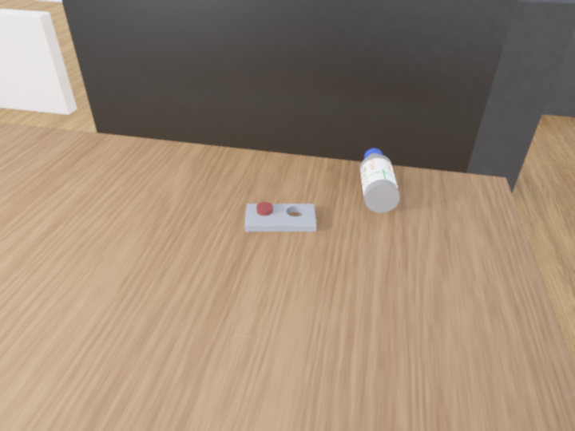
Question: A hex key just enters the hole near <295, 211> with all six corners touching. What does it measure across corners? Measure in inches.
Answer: approximately 1.1 inches

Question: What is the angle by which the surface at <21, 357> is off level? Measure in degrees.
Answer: approximately 0 degrees

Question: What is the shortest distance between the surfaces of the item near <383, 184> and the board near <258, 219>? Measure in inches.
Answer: approximately 3.0 inches

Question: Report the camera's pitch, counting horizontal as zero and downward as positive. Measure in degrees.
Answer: approximately 37 degrees

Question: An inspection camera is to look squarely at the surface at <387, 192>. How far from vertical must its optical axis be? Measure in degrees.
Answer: approximately 90 degrees

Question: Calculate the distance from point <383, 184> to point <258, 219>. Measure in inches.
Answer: approximately 7.5 inches

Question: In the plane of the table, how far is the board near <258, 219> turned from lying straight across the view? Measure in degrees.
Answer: approximately 1 degree

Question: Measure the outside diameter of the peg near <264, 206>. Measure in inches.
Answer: approximately 1.0 inches

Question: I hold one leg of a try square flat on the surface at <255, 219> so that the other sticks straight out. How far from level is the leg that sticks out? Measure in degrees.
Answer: approximately 90 degrees

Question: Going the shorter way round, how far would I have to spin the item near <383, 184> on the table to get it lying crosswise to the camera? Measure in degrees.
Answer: approximately 87 degrees

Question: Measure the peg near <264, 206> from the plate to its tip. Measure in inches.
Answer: approximately 0.3 inches

